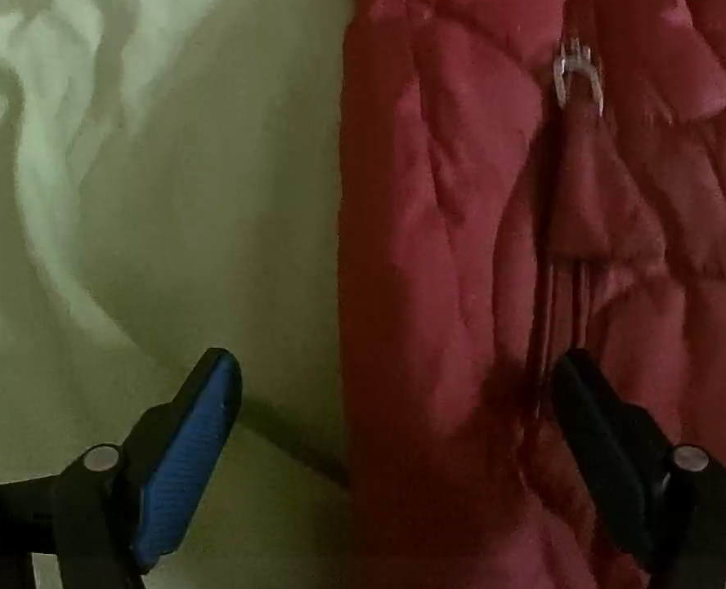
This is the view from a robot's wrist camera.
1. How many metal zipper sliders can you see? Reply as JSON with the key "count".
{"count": 1}
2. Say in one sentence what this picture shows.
A gripper's two dark fingers are held over a red quilted item with a zip, which lies beside pale green fabric.
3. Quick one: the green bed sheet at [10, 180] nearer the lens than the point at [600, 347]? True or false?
false
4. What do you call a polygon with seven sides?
A heptagon
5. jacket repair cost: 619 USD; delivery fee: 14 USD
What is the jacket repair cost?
The jacket repair cost is 619 USD.
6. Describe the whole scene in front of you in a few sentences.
The view is dim and filled mostly by fabric, with a creased pale green cloth on the left and a puffy, quilted red item with a zip on the right. My two gripper fingers reach in from the lower corners, and the left one shows a ribbed blue pad.
